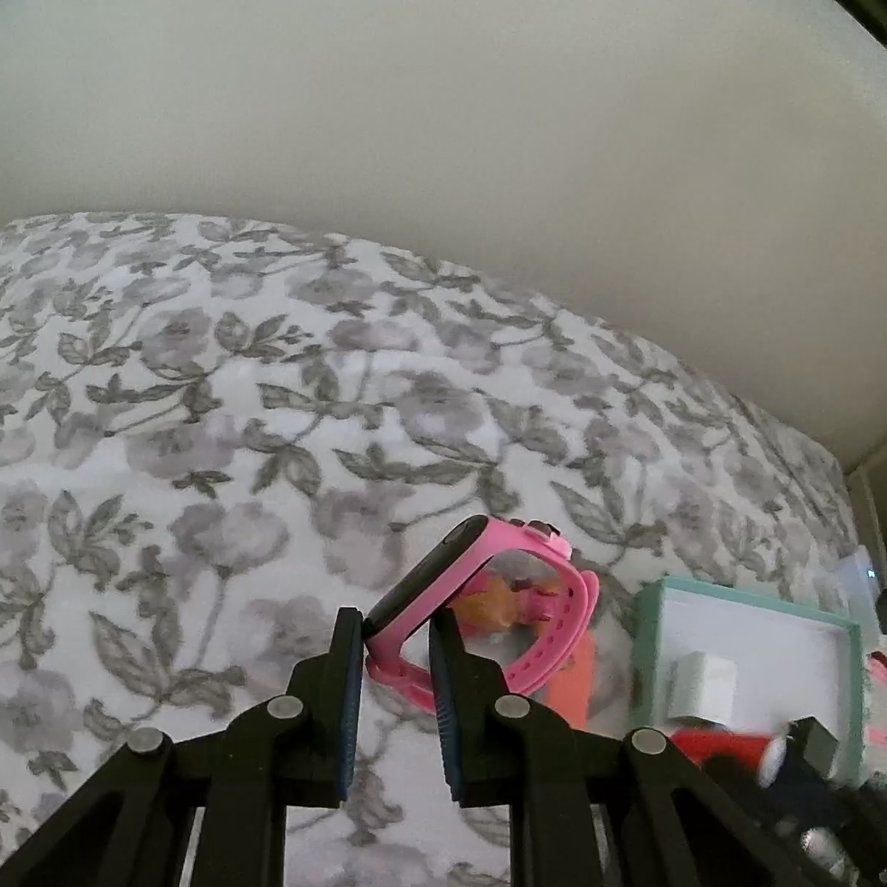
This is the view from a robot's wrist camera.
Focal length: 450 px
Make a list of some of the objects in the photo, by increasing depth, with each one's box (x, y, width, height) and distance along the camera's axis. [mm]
1. white plastic box: [667, 651, 70, 75], 207 mm
2. orange plastic object: [543, 630, 52, 100], 208 mm

